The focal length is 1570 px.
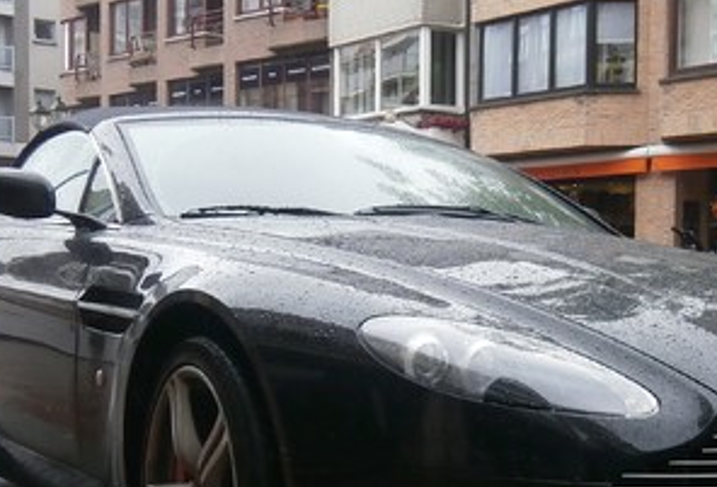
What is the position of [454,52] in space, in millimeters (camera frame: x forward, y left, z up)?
(35538, -2160, 4292)

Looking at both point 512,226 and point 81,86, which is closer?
point 512,226

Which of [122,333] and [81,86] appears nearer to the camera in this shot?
[122,333]

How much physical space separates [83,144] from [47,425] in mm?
1007

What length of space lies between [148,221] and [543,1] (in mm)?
27649

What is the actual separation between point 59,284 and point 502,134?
28254mm

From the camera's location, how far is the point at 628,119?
1165 inches

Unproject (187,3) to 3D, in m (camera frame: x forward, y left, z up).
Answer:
(48.46, 5.17, 7.26)

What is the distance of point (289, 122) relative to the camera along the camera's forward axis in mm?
5120

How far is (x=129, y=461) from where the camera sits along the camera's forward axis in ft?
13.3

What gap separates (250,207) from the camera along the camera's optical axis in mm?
4526

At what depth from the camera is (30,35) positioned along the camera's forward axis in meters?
70.5

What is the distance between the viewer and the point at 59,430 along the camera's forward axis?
4559mm

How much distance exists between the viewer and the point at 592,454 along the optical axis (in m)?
2.98

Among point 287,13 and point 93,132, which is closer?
point 93,132

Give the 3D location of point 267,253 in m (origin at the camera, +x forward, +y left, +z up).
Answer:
(3.85, 0.22, -0.02)

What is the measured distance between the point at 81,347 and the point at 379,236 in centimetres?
94

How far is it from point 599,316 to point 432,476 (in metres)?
0.56

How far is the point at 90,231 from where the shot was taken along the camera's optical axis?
464cm

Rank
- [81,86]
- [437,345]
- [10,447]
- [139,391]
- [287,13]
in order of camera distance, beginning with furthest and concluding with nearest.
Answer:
[81,86], [287,13], [10,447], [139,391], [437,345]

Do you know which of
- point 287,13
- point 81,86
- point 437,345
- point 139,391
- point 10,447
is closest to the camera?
point 437,345

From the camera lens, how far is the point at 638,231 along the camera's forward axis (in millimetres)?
29655

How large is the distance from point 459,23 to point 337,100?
461cm
